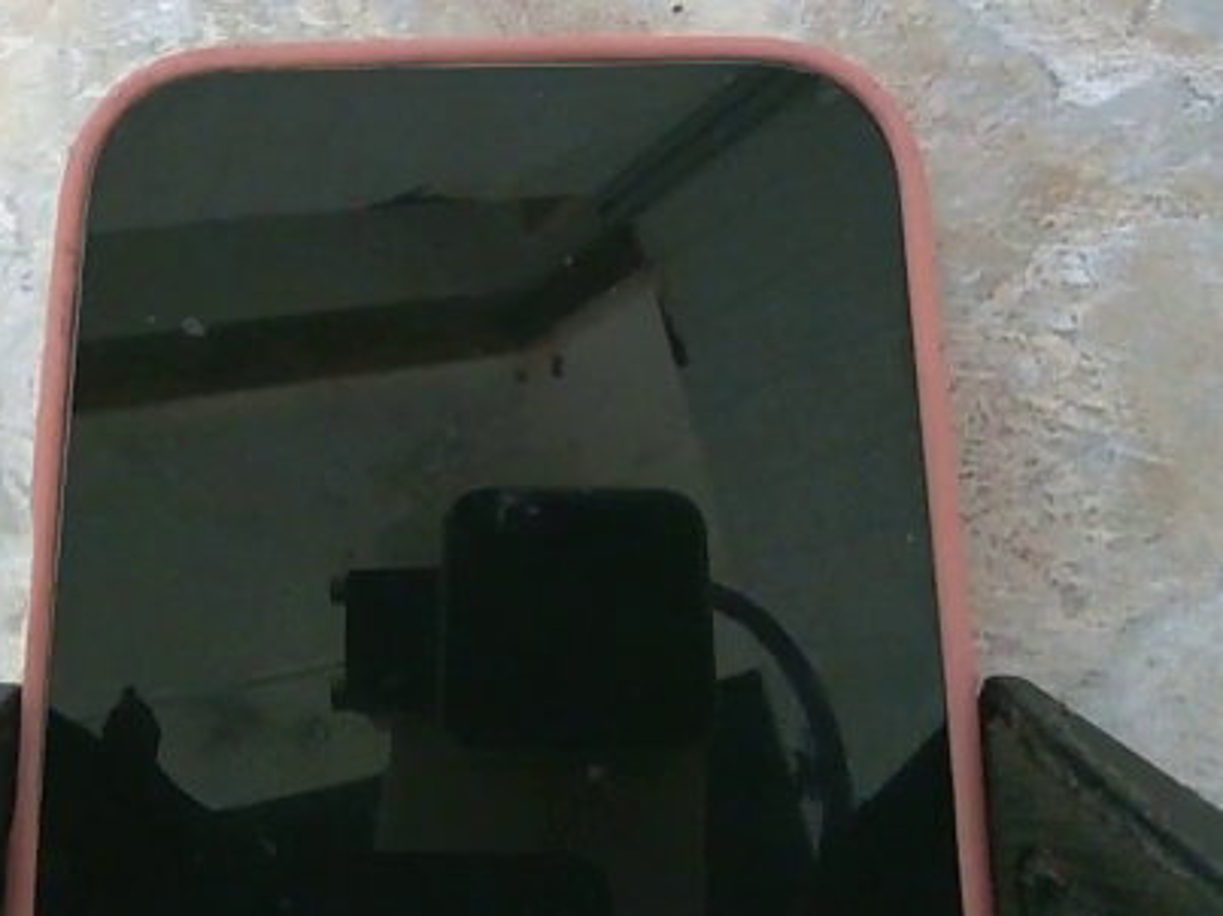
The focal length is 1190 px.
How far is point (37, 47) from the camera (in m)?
0.154
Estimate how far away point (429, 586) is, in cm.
9.4
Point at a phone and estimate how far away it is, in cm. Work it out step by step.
Position in the image: (502, 665)
Edge pixels: (39, 542), (961, 539)
Size in pixels = √((961 - 39)² + (542 - 539)²) = 922 px
Actual size ≈ 7.3 cm
Depth = focal length × actual size / size in pixels = 1190 × 7.3 / 922 = 9.4 cm
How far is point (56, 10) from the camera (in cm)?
15.4
